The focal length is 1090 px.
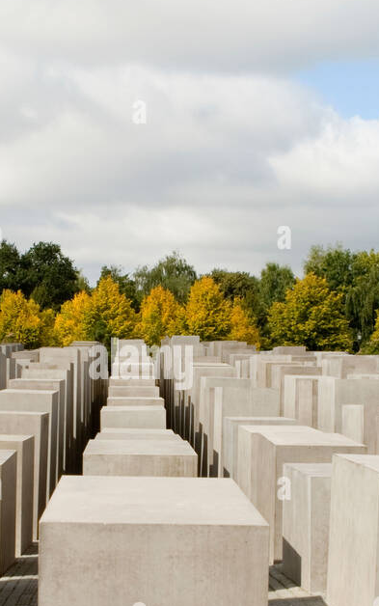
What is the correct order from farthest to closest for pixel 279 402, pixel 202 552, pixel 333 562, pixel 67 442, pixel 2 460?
pixel 67 442 → pixel 279 402 → pixel 2 460 → pixel 333 562 → pixel 202 552

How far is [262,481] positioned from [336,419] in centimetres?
716

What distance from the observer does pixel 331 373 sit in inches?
1232

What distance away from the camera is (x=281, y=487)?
41.3ft

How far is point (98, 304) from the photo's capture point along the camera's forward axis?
5939 cm

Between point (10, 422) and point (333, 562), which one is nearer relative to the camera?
point (333, 562)

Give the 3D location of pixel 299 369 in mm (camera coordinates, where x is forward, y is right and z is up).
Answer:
(31715, 3183, -1930)

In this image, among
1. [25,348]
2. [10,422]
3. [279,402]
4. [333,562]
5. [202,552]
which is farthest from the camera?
[25,348]

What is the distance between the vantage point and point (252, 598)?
607 cm

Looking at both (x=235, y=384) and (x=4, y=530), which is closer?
(x=4, y=530)

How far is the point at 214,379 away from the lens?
24560 mm

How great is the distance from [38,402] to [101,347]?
29747mm

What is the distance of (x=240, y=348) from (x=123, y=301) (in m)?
13.3

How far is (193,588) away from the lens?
6055mm

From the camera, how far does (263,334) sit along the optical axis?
72367 millimetres

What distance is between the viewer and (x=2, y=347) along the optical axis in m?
45.3

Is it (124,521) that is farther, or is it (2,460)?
(2,460)

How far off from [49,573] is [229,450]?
468 inches

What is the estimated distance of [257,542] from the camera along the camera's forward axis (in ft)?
20.1

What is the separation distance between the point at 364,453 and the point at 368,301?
66551mm

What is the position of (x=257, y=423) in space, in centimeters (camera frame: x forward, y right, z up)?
(1673, 105, -185)

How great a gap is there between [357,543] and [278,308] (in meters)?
54.4

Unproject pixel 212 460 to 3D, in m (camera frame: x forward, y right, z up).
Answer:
(21.09, 0.45, -3.07)
